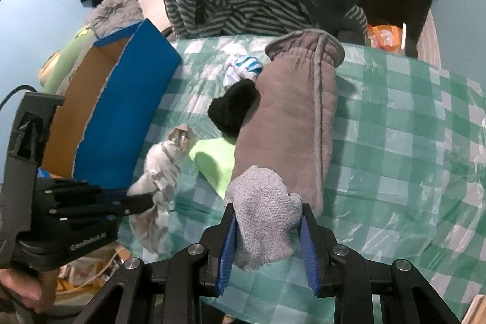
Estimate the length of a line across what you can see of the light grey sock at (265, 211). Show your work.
Real size ~ 5.8 cm
Endpoints: (259, 166), (272, 262)
Size in the image = sqrt((272 - 259)**2 + (262 - 166)**2) = 97 px
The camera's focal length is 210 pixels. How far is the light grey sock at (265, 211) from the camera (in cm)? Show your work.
Depth = focal length * real size / size in the image = 210 * 5.8 / 97 = 12.6 cm
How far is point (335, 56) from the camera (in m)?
0.211
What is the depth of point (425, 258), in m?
0.166
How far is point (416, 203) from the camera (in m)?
0.189
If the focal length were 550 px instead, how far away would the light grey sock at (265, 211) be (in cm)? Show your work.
Depth = focal length * real size / size in the image = 550 * 5.8 / 97 = 32.9 cm
